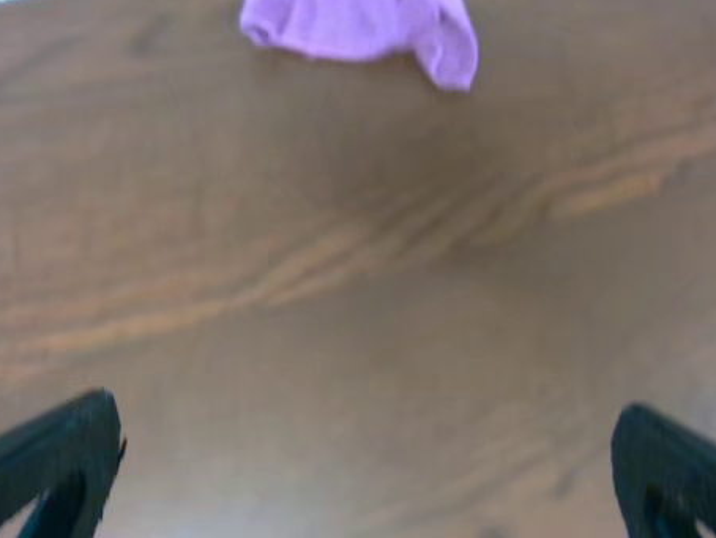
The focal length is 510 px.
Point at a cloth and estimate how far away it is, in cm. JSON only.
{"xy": [328, 14], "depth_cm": 44.6}
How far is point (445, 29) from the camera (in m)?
0.43
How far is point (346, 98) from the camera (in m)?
0.43
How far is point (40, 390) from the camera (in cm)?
34.7
